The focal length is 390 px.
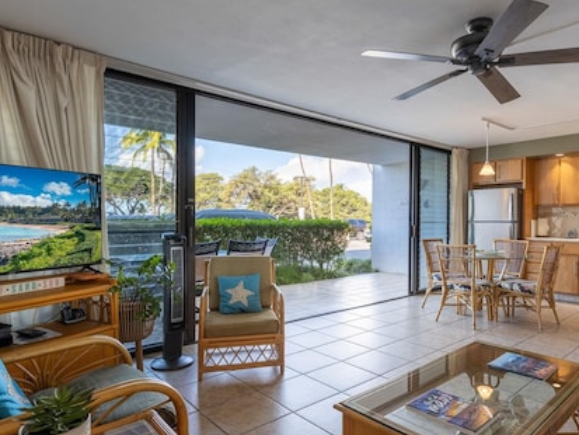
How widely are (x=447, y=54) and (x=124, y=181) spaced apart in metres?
2.72

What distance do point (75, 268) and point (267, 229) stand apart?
17.4ft

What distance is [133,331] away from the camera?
2850 millimetres

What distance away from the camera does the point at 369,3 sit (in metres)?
2.21

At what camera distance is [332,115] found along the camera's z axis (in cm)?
459

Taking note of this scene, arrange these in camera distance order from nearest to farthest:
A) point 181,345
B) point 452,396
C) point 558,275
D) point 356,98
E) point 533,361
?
point 452,396
point 533,361
point 181,345
point 356,98
point 558,275

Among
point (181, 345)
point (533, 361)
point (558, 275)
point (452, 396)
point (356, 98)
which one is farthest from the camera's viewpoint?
point (558, 275)

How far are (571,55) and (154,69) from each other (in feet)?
9.69

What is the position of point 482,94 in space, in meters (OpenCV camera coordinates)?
(1.88, -1.18, 3.61)

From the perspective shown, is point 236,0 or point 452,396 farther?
point 236,0

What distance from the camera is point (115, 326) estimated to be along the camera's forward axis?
2537 mm

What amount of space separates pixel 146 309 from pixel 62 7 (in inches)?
76.1

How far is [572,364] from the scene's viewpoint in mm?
1874

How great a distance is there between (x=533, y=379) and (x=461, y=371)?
0.34m

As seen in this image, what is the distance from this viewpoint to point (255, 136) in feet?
18.3

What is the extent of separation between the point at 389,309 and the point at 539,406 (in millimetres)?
3350

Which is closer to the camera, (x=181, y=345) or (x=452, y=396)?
(x=452, y=396)

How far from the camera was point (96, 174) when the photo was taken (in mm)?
2925

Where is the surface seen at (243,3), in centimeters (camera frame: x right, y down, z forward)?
(-25, -122, 229)

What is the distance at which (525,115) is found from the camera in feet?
14.2

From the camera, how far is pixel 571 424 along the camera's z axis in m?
1.98

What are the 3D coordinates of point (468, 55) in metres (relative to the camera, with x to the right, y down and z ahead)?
(1.11, -0.99, 2.31)
